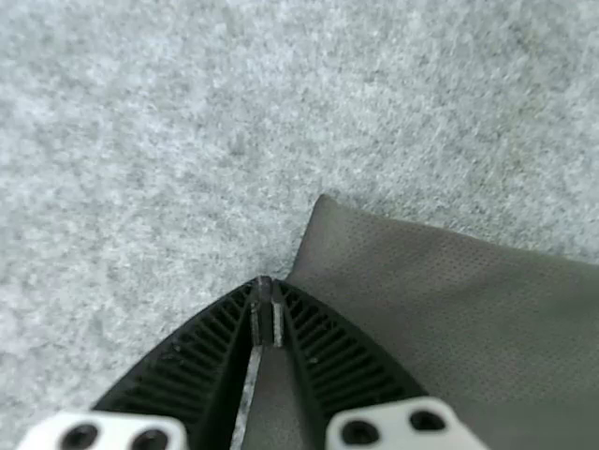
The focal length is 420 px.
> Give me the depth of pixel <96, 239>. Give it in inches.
4.3 inches
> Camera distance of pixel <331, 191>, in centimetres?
11.6 centimetres
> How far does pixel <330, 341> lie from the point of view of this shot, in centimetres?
9.7 centimetres
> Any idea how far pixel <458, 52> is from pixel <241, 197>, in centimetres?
7.0 centimetres
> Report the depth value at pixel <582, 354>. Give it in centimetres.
13.1 centimetres
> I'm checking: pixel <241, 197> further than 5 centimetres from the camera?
yes
